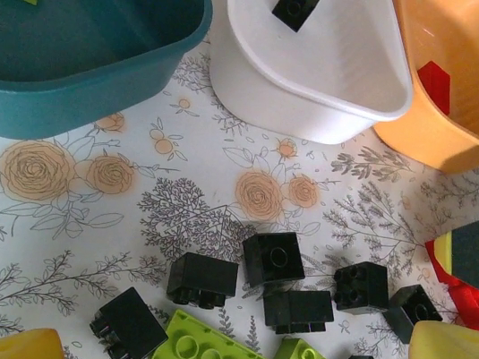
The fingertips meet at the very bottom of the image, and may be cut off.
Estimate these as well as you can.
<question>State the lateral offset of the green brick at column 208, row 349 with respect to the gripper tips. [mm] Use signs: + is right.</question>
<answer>-14</answer>
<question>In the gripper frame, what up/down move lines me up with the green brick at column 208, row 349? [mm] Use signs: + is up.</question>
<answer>-81</answer>
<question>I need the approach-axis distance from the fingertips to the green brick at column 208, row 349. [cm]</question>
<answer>7.3</answer>
